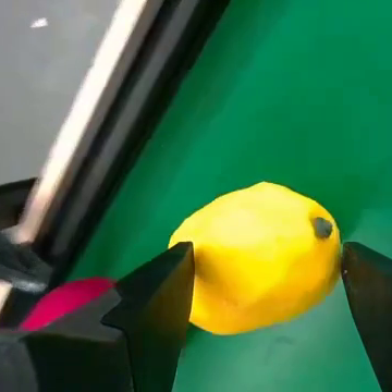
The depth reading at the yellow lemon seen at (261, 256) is 103 millimeters.
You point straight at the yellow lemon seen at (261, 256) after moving 4 millimeters left and 4 millimeters up.
